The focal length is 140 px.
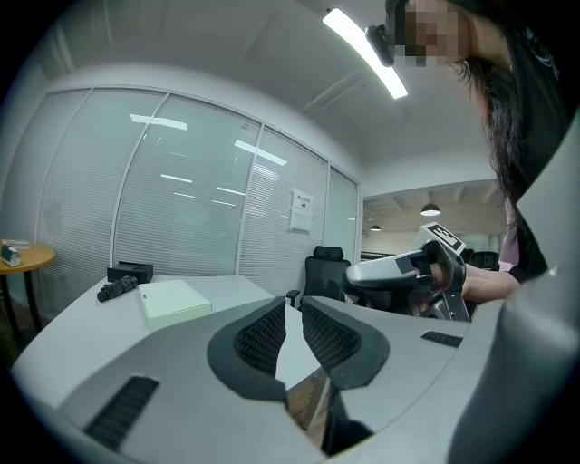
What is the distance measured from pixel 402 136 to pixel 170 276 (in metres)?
3.791

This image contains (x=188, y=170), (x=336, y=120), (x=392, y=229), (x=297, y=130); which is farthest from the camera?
(x=392, y=229)

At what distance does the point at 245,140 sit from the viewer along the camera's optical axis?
1179 millimetres

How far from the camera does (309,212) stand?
165.8 cm

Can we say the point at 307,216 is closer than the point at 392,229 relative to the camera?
Yes

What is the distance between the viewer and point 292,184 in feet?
4.946

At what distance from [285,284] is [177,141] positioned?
1.739 metres

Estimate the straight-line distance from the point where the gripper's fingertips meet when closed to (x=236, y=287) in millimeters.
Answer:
871

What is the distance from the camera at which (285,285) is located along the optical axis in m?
1.466

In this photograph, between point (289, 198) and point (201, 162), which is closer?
point (201, 162)

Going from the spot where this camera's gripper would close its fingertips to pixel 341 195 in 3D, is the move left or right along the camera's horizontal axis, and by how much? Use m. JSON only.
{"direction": "right", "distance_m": 0.798}

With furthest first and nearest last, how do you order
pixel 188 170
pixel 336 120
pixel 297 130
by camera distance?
pixel 336 120, pixel 297 130, pixel 188 170

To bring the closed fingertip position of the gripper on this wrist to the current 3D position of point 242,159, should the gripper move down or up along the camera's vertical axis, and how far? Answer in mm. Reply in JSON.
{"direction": "up", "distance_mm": 750}

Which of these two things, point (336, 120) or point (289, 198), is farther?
point (336, 120)

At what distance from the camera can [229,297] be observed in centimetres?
66.7

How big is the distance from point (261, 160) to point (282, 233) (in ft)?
2.573

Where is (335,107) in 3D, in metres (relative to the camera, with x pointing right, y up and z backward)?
(0.787, 2.174, -1.825)

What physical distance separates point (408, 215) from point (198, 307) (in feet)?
16.322

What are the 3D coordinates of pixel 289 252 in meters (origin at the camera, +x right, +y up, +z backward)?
(-0.010, -0.224, -1.496)

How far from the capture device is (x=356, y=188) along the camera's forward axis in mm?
2366

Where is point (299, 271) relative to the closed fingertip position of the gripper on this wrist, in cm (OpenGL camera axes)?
(9.9, -41.2, -146.8)

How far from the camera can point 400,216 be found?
357.8 cm

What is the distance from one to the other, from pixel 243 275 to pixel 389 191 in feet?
8.406

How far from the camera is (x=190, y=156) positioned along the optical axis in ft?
2.985

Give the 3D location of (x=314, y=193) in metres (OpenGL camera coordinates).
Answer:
(0.301, 0.496, -1.700)

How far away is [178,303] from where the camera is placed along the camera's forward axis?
0.391 m

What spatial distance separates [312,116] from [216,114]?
1.389m
